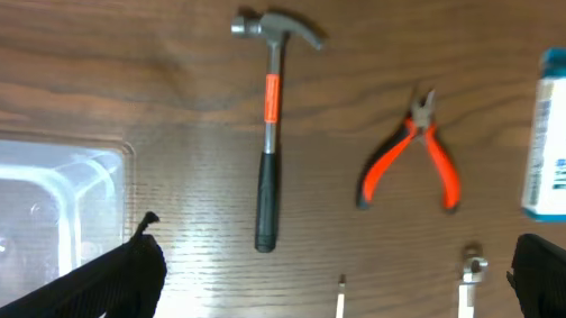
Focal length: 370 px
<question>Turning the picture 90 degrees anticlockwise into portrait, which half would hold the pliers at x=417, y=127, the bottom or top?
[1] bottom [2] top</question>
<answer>[2] top</answer>
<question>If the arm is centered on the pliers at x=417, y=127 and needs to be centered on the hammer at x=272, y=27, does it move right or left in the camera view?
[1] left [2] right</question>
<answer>[1] left</answer>
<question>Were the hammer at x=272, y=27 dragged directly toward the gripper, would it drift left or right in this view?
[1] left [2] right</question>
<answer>[2] right</answer>
